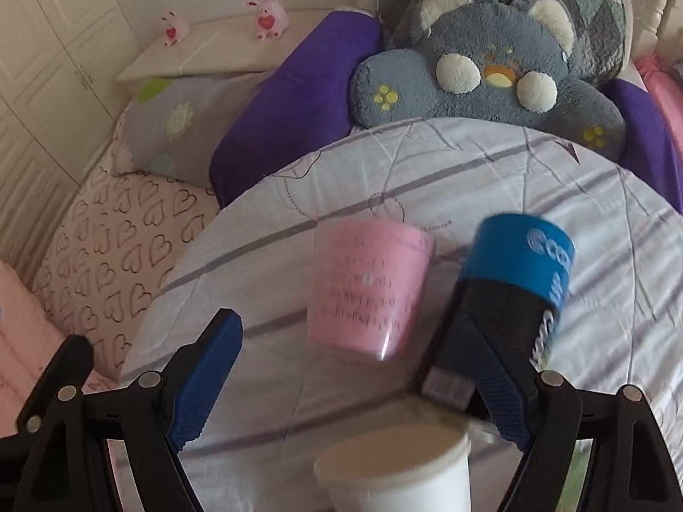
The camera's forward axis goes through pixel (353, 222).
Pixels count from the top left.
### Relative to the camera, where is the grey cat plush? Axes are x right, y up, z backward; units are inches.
(11.6, 12.5, -23.3)

